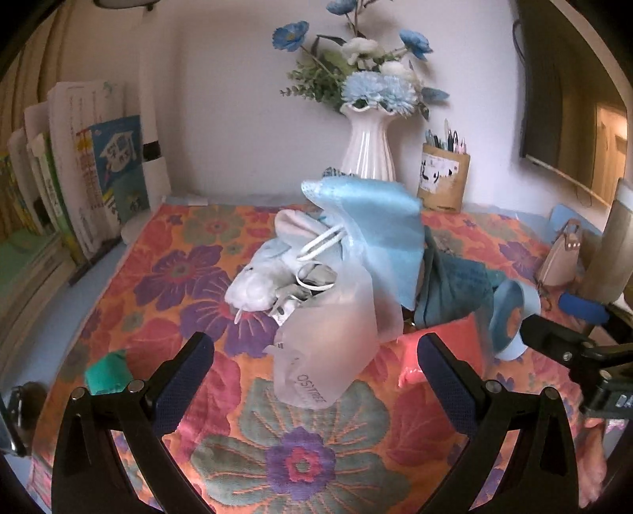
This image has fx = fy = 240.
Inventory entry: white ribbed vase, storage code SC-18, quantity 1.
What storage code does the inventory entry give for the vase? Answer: The vase's storage code is SC-18.
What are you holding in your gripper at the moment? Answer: Nothing
In this picture, how far from the camera is the frosted plastic bag at x=332, y=332? Answer: 120 mm
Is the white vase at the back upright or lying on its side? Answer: Upright
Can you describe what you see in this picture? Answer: A table with a bright floral covering holds a pile of fabric items and a translucent bag, with a vase of flowers, a pen holder and books behind it and open black gripper jaws in front.
In terms of distance from the camera, by what margin does the spot at x=464, y=341 exceed the light blue cloth at x=372, y=222? Answer: 29 mm
